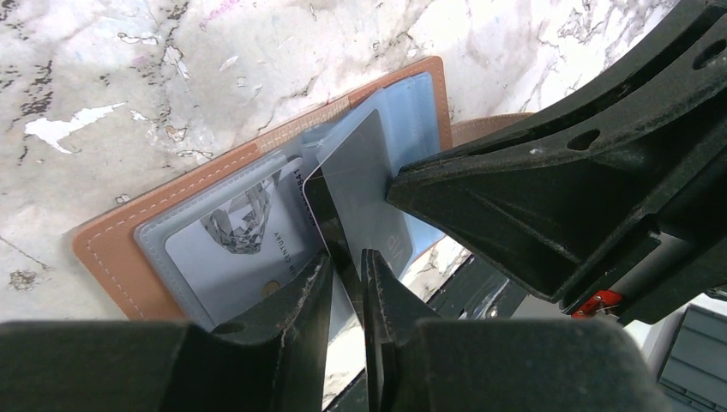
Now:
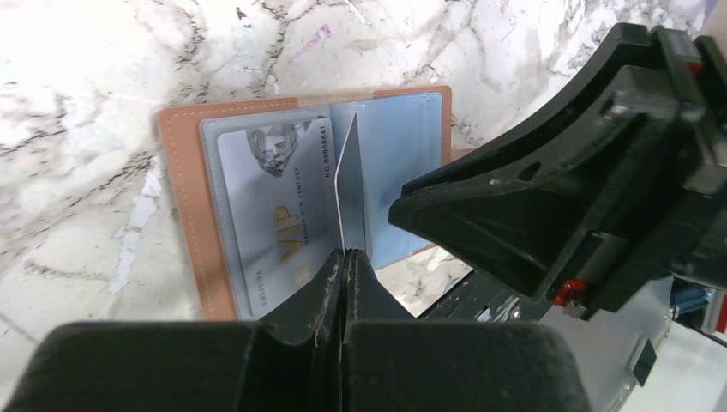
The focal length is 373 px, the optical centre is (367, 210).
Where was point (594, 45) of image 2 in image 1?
[585, 9]
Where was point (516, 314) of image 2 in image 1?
[493, 313]
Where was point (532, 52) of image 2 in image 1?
[523, 17]
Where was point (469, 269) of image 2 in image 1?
[447, 276]
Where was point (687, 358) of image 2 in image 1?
hidden
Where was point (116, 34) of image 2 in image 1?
out of view
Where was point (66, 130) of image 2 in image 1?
out of view
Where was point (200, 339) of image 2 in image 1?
on the gripper
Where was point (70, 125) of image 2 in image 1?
out of view
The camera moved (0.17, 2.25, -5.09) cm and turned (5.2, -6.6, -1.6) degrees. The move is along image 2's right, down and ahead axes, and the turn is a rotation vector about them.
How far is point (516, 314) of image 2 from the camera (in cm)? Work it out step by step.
Match in image 1: (493, 313)
Lens distortion: small
Corrected for the turn = (493, 313) rotated by (-5.2, 6.6, 1.6) degrees = (544, 361)
Disparity in y = 361 - 314 = 47 px
Pixels from centre = 361 - 210 = 151 px
Depth = (focal length × move down - pixels from centre × move ahead) / disparity = (373 × 2.25 - 151 × (-5.09)) / 47 = (839.25 - (-768.59)) / 47 = 1607.84 / 47 = 34.2 cm
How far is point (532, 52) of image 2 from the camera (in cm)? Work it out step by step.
Match in image 1: (523, 17)
Lens distortion: small
Corrected for the turn = (523, 17) rotated by (-5.2, 6.6, 1.6) degrees = (573, 54)
Disparity in x = 573 - 532 = 41 px
Pixels from centre = 573 - 367 = 206 px
Depth = (focal length × move right - pixels from centre × move ahead) / disparity = (373 × 0.17 - 206 × (-5.09)) / 41 = (63.41 - (-1048.54)) / 41 = 1111.95 / 41 = 27.1 cm
